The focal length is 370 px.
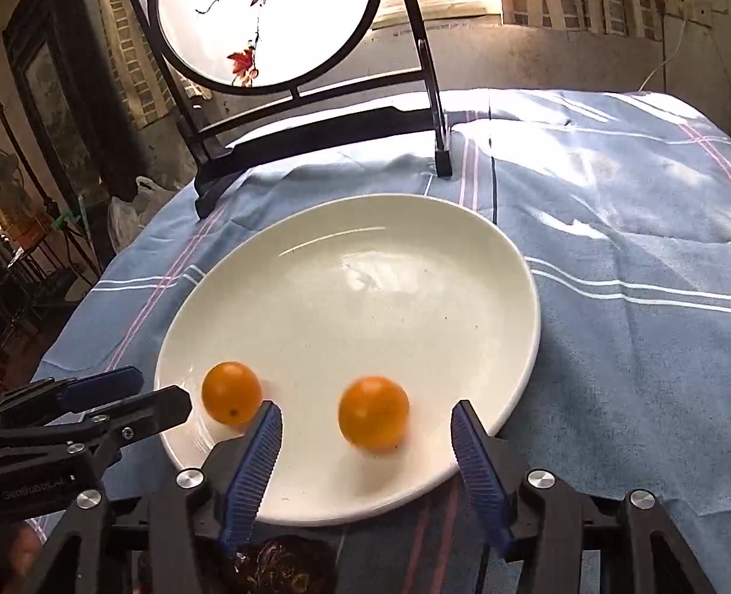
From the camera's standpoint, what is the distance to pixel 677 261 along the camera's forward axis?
20.9cm

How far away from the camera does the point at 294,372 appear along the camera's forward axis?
0.764ft

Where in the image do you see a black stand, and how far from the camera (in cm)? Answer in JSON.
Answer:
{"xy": [318, 137], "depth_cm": 45.0}

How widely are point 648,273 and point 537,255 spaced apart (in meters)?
0.091

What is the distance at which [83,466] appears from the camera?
0.086 m

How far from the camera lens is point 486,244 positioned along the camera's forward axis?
23.3 cm

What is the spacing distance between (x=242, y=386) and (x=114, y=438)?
0.095 meters

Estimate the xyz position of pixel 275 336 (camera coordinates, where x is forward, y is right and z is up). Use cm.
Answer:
(26.1, -6.6, -2.8)

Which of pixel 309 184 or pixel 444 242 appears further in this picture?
pixel 309 184

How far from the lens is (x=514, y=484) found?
0.073m

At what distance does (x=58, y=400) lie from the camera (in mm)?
147

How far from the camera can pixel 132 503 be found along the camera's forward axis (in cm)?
6.7

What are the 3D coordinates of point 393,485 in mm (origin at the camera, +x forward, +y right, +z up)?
(156, 13, -88)

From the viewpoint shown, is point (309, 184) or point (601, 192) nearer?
point (601, 192)

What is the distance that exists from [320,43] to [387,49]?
0.720 meters

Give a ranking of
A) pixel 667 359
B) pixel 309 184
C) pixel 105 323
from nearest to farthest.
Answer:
pixel 667 359
pixel 105 323
pixel 309 184

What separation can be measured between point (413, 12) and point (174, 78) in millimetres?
338

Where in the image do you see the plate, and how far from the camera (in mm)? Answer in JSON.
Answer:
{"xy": [425, 280], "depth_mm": 255}

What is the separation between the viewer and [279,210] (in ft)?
1.361
